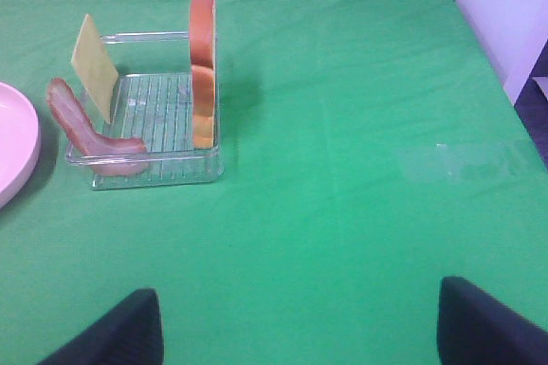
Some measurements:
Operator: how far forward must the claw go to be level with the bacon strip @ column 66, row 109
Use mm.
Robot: 318 millimetres.
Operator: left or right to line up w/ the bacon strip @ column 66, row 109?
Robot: Left.
